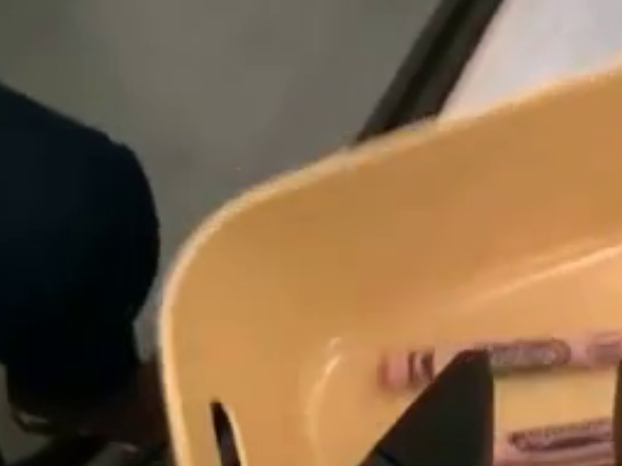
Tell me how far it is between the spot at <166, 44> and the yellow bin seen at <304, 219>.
126.3 cm
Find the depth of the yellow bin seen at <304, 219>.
18.0 cm
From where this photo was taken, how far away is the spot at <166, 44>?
138.5 cm
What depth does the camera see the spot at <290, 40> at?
132.2 cm
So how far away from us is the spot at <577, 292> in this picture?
19.3 cm
